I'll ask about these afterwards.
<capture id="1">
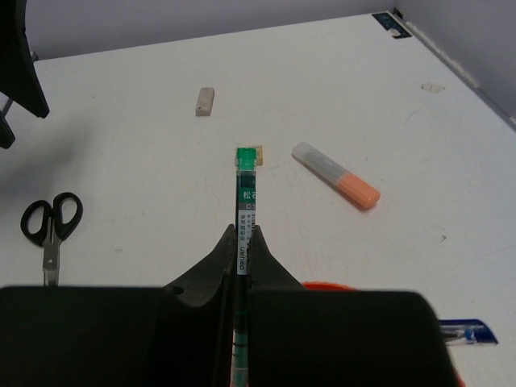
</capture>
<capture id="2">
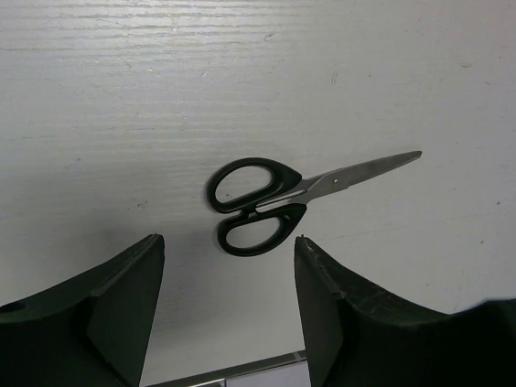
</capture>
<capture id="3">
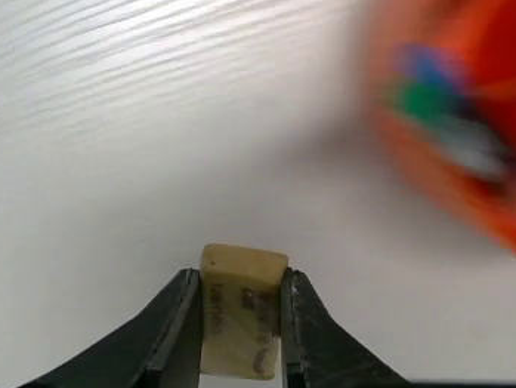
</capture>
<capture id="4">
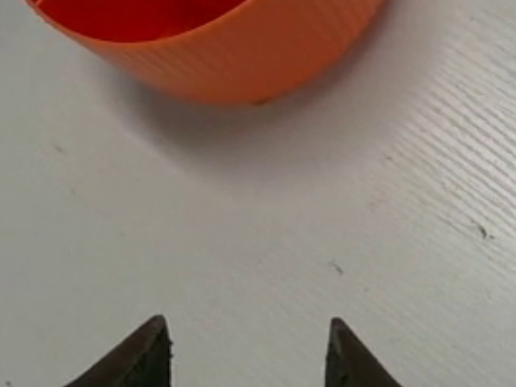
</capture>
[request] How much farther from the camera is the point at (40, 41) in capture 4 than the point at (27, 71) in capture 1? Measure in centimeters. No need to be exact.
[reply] 11 centimeters
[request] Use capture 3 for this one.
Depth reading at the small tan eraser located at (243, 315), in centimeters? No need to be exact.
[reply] Approximately 14 centimeters
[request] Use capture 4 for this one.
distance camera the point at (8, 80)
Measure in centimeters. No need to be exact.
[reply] Approximately 42 centimeters
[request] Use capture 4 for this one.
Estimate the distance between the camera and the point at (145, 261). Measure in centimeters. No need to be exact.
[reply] Approximately 36 centimeters
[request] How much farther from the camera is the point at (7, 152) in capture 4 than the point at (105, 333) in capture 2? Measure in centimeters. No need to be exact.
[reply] 32 centimeters
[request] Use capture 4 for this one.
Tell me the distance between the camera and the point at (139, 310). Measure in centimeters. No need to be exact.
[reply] Approximately 36 centimeters
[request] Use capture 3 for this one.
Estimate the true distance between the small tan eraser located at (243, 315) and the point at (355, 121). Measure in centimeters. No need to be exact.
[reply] Approximately 15 centimeters
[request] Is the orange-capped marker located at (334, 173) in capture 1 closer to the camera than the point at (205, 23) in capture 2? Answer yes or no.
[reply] No
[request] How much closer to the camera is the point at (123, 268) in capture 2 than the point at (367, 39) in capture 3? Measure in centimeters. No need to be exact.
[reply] 16 centimeters
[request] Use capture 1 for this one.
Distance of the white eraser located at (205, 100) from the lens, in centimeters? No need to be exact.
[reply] Approximately 46 centimeters
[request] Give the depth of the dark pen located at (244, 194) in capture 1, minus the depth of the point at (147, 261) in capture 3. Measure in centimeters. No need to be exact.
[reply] -13 centimeters
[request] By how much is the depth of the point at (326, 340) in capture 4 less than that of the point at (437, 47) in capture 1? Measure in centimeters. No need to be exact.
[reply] 24 centimeters
